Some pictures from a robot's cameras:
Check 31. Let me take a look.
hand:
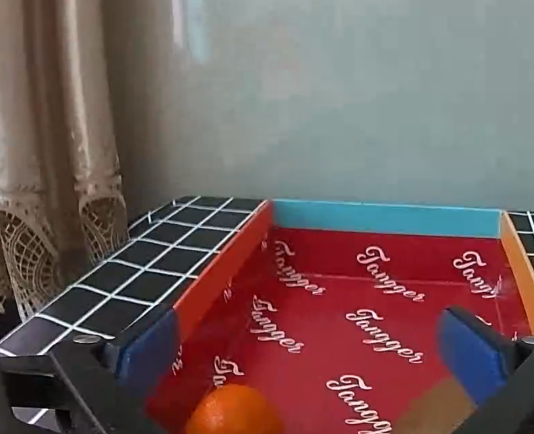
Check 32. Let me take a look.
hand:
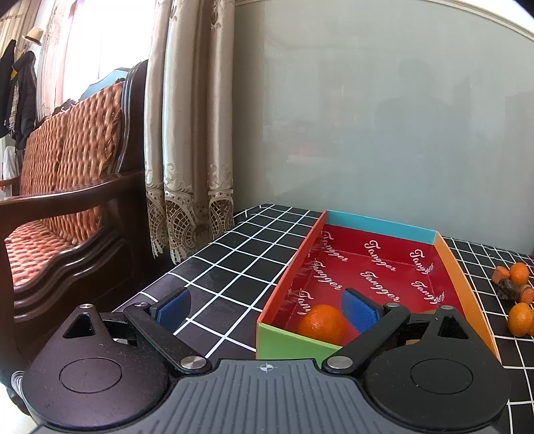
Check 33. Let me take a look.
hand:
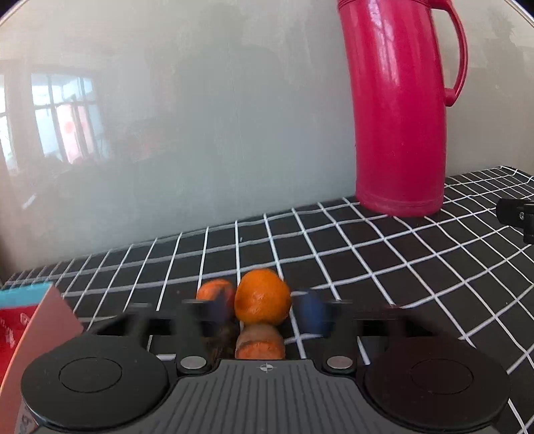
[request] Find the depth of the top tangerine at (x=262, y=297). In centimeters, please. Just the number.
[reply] 14.9
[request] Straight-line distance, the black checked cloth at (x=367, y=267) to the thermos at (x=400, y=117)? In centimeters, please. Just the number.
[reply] 17.6
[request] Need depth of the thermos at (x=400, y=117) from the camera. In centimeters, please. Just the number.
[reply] 23.5
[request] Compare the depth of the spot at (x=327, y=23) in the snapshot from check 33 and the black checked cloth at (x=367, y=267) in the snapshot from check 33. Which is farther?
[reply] spot at (x=327, y=23) in the snapshot from check 33
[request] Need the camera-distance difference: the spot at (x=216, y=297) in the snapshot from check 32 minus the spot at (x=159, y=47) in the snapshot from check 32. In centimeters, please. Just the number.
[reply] -15.3
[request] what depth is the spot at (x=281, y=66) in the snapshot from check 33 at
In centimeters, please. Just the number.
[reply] 28.7
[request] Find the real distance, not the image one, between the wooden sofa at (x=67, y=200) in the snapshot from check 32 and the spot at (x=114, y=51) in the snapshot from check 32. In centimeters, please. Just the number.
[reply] 92.7
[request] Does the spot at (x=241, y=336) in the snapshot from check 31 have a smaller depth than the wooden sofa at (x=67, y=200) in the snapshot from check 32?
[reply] yes
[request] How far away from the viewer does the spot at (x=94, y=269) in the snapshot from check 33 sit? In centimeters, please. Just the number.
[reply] 28.0
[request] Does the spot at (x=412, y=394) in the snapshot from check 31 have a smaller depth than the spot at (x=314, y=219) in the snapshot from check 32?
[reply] yes
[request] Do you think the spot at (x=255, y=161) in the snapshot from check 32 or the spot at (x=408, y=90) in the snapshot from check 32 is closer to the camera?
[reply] spot at (x=408, y=90) in the snapshot from check 32
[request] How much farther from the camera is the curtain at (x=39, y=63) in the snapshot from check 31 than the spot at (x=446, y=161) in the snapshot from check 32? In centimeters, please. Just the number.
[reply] 12.2
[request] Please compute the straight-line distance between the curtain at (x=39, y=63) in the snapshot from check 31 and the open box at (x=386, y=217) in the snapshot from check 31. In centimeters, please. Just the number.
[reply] 43.0
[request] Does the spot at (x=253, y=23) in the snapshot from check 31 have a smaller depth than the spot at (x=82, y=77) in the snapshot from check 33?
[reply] no
